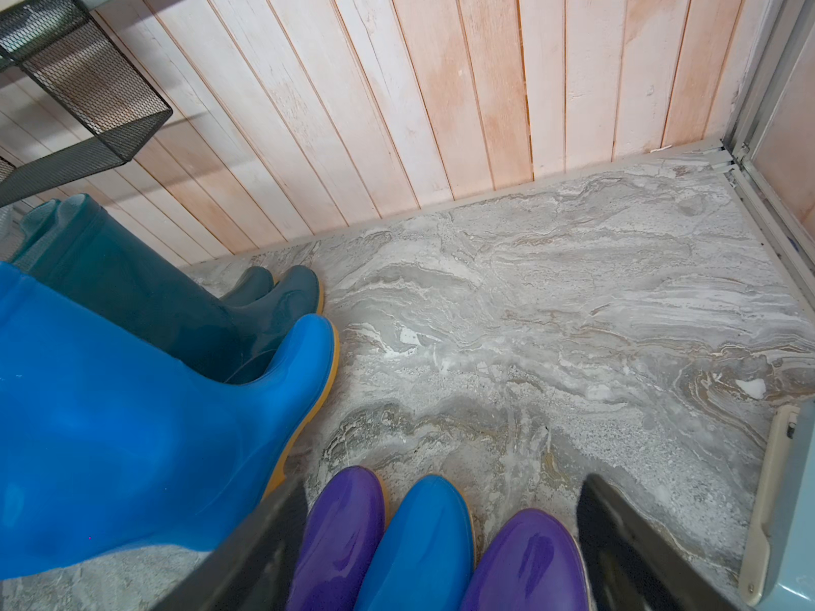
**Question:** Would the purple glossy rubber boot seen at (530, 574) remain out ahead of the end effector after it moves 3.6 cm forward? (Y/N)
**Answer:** Y.

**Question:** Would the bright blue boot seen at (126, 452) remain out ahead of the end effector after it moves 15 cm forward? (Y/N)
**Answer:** N.

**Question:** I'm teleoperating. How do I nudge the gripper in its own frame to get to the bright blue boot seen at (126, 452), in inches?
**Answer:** Left: 9 in, down: 4 in, forward: 4 in.

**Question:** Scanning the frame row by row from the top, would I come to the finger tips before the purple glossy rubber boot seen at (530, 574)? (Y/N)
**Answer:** Y.

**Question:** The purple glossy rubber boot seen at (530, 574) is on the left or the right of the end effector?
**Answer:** Right.

